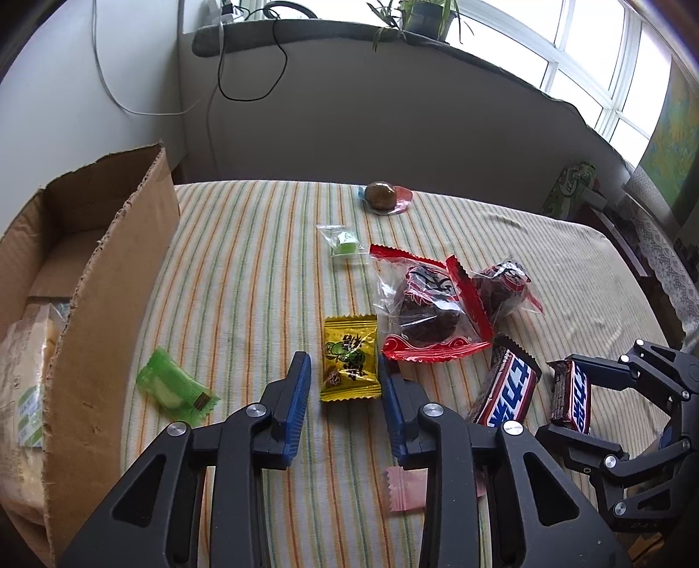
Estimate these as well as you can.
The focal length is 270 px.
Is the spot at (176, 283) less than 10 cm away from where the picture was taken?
No
